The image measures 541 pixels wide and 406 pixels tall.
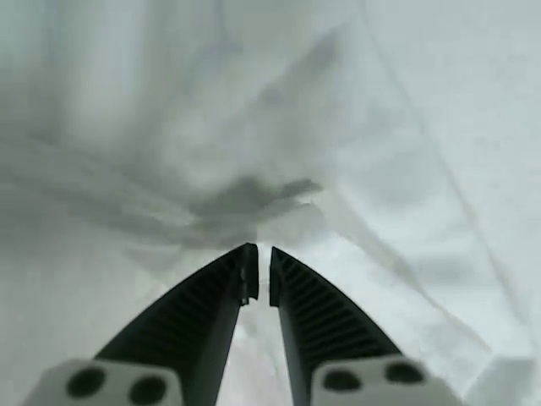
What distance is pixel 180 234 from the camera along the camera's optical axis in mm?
151

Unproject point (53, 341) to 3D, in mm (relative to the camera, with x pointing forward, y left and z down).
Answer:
(163, 97, 59)

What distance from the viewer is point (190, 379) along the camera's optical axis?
0.077 metres

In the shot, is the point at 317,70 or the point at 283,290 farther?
the point at 317,70

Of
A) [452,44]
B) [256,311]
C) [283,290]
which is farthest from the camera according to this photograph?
[256,311]

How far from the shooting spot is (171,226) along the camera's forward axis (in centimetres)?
14.9

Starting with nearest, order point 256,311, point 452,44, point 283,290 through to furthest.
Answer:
point 283,290, point 452,44, point 256,311

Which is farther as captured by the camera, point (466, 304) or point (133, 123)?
point (466, 304)

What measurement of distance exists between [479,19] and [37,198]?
172 millimetres

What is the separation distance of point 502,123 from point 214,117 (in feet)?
0.350

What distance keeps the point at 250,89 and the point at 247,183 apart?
0.035m

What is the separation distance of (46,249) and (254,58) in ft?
0.358

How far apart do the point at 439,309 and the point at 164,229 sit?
12.1 cm

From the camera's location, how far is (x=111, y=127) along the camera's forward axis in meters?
0.137

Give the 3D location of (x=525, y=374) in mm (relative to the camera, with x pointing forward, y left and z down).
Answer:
(178, -115, 80)

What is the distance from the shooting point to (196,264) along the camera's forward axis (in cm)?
15.5

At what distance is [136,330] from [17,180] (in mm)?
91

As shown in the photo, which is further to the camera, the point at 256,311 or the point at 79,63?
the point at 256,311

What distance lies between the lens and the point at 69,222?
0.482 feet

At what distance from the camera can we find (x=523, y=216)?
0.154m

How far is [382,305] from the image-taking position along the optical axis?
164 mm

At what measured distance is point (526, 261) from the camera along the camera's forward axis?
160 mm

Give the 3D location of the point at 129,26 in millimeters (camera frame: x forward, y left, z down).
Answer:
(128, 50, -59)
